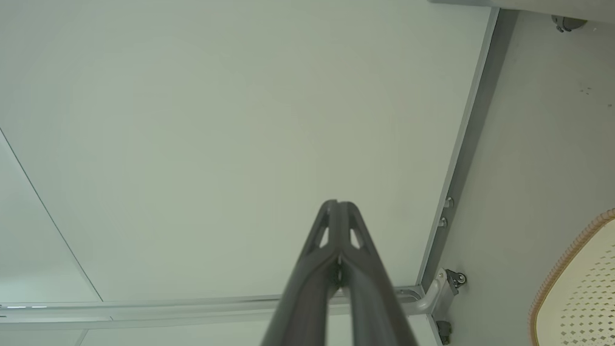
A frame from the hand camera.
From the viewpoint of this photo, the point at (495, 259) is 74.3cm away.
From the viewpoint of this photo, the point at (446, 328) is 98.2cm away.
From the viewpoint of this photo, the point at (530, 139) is 62.1cm away.
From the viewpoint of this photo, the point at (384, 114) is 76.3cm away.
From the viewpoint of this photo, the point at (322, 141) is 79.8cm away.
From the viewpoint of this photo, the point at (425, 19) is 65.4cm away.
